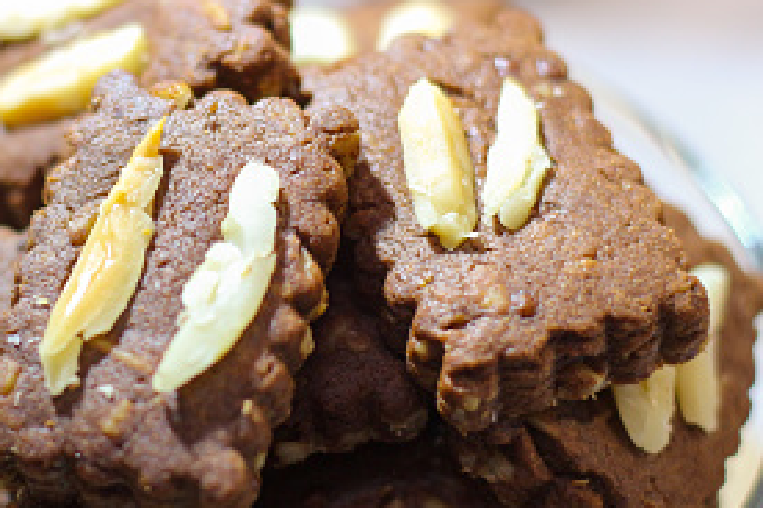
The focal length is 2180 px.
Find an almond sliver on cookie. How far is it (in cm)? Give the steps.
Position in the image: (103, 266)
Opposite edges: (51, 393), (164, 120)
Span in the image = √((164 - 51)² + (393 - 120)²) = 295 px
Actual span ≈ 2.4 cm
Distance = focal length × actual span / span in the image = 2180 × 2.4 / 295 = 17.7 cm
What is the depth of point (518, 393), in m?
0.179
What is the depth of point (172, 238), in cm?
18.2
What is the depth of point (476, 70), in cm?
19.8
